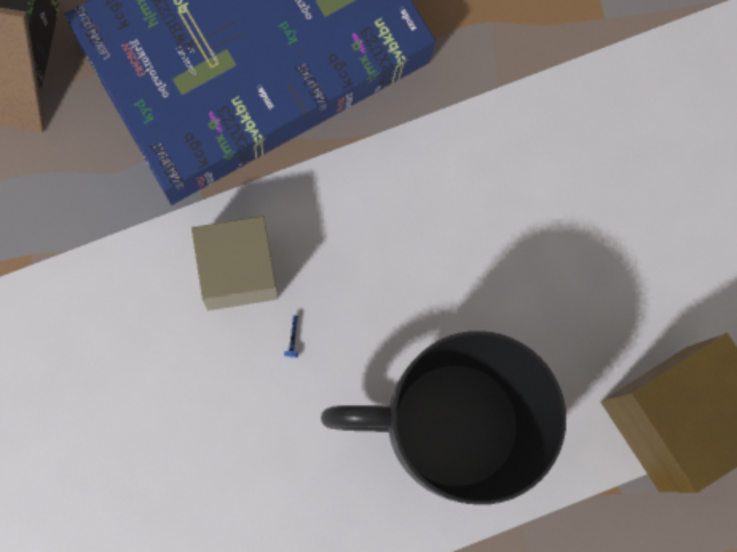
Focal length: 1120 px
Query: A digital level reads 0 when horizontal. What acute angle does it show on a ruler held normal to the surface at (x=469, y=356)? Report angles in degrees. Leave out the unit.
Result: 9
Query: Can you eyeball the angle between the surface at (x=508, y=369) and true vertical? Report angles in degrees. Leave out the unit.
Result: 7
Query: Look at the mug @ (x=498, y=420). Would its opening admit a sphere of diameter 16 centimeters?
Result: no
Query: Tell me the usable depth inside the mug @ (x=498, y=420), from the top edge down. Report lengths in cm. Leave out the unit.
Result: 7
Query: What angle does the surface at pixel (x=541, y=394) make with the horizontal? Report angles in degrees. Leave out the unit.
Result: 87
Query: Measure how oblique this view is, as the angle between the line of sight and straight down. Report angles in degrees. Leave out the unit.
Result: 11
